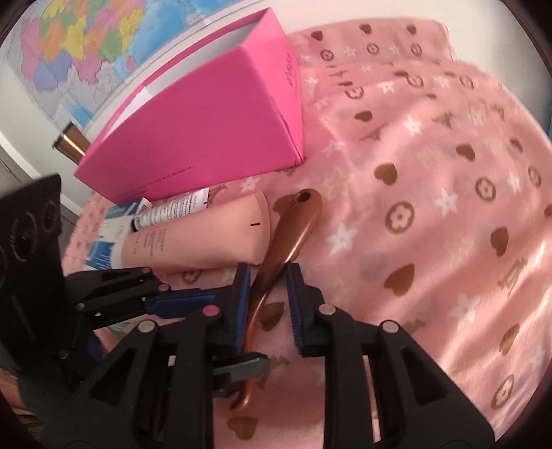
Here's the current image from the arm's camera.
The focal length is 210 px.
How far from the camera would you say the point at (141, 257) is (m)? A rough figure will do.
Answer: 0.16 m
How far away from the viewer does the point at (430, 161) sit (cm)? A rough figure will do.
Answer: 12 cm
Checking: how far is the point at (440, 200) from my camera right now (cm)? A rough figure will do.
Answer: 10 cm
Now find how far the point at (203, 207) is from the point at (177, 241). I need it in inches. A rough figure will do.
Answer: 2 in
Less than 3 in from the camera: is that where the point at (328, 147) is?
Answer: no
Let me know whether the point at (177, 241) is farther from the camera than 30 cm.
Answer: no
